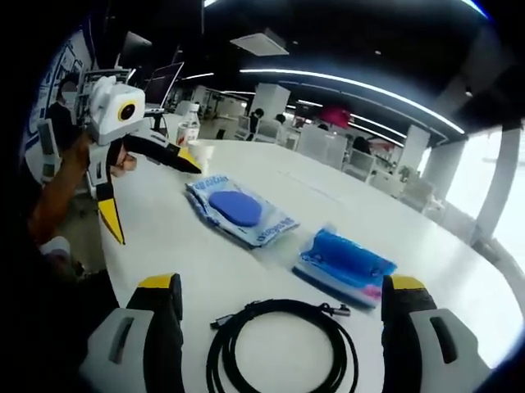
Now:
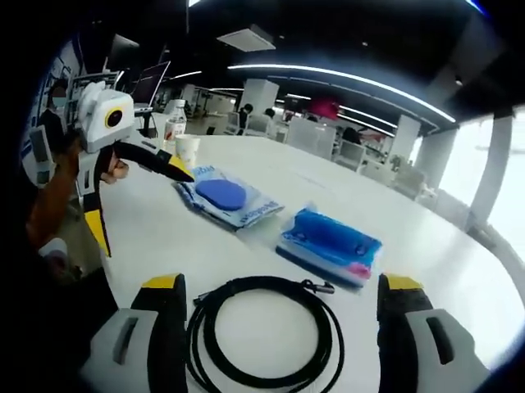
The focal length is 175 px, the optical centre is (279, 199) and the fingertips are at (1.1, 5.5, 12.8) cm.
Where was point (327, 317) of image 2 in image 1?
[342, 339]
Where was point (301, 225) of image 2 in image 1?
[319, 246]
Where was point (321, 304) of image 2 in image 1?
[337, 327]
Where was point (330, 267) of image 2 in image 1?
[345, 288]
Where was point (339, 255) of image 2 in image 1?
[355, 277]
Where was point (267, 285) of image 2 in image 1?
[284, 308]
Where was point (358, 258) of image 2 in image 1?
[373, 280]
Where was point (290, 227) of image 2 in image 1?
[308, 248]
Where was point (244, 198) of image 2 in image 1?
[260, 214]
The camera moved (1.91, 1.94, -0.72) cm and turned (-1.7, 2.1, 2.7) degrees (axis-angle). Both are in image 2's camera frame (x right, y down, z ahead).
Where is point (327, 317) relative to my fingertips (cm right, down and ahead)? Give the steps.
Match in image 1: (342, 339)
Lens distortion: too large to triangulate
Estimated depth ≈ 14.6 cm
Right of the camera ≈ 5.0 cm
Down from the camera ≈ 12.4 cm
From the fingertips = (right, down, depth) − fingertips = (5.0, 12.4, 14.6) − (1.1, 5.5, 12.8) = (3.9, 6.9, 1.8) cm
Between the fingers? no
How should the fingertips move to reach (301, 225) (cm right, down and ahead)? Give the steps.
Match in image 1: (319, 246)
Lens distortion: too large to triangulate
Estimated depth ≈ 23.6 cm
Right of the camera = (x − centre x) × depth / focal length = (301 − 279) × 23.6 / 175 = 3.0 cm
Down from the camera = (y − centre y) × depth / focal length = (225 − 199) × 23.6 / 175 = 3.5 cm
From the fingertips = (right, down, depth) − fingertips = (3.0, 3.5, 23.6) − (1.1, 5.5, 12.8) = (1.9, -2.0, 10.8) cm
Between the fingers? no
